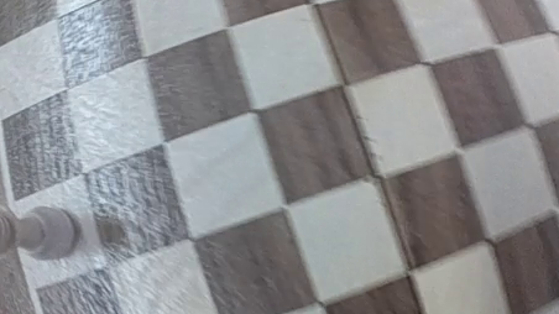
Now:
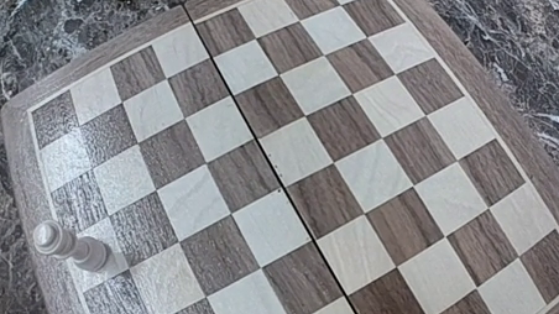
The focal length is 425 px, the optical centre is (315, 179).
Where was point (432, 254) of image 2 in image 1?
[557, 312]
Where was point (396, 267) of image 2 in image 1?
out of view
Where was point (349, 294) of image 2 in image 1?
out of view
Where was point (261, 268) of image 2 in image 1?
[320, 304]
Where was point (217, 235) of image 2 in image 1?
[256, 239]
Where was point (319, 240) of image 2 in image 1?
[417, 272]
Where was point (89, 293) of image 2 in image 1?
[46, 292]
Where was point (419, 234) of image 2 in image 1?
[550, 281]
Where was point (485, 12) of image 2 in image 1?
out of view
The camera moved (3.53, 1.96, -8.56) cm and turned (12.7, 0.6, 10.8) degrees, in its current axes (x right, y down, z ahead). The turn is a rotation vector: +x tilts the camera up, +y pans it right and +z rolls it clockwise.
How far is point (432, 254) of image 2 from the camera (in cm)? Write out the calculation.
In image 1: (557, 312)
Lens distortion: too large to triangulate
Estimated depth: about 20.1 cm
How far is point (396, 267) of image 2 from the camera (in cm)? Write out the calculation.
In image 1: out of view, so can't triangulate
Estimated depth: about 19.8 cm
